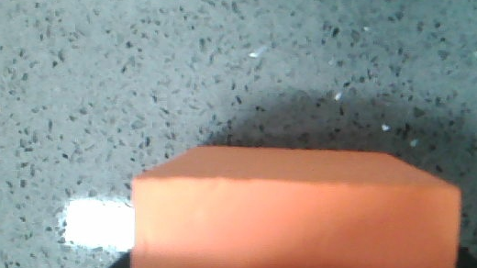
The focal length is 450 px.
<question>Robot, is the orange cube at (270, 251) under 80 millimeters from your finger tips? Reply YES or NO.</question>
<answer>YES</answer>
